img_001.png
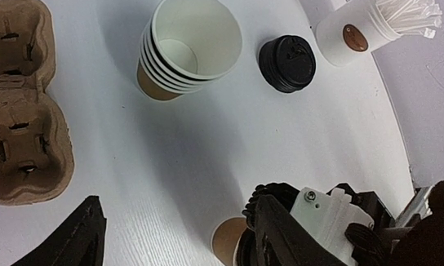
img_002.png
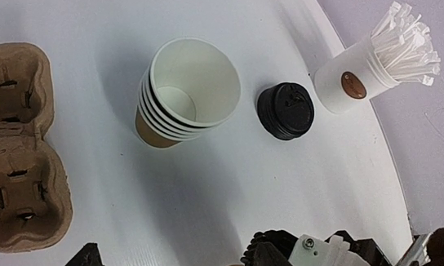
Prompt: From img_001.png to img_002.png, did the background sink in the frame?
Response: yes

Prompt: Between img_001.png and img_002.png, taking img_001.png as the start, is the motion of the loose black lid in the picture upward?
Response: no

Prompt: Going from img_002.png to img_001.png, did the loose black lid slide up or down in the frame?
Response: up

